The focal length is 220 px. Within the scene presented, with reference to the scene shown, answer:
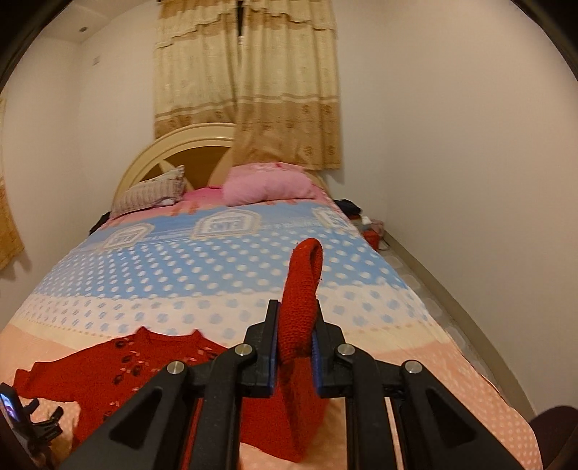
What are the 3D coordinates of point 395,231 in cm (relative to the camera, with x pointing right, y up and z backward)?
(91.5, 15.6, -178.4)

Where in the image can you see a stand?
[14, 408]

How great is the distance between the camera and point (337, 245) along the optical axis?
780mm

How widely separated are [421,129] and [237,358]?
1.666 m

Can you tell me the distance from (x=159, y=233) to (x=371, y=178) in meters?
1.673

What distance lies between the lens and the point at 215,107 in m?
1.399

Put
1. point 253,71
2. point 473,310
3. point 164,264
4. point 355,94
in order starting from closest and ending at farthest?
point 164,264, point 473,310, point 253,71, point 355,94

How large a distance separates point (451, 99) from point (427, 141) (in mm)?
374

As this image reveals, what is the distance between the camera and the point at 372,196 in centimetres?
185.1

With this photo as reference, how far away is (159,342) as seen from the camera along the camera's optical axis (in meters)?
0.403

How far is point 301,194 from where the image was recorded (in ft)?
4.174

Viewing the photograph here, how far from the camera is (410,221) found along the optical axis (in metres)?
1.549

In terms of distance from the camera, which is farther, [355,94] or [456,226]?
[355,94]

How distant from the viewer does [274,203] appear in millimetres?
1235

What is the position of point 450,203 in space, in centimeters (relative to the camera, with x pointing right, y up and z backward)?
(97.8, 28.7, -108.3)

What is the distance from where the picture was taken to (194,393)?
0.202 feet

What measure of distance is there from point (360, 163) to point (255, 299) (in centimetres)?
159.4

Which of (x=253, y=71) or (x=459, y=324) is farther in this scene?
(x=253, y=71)
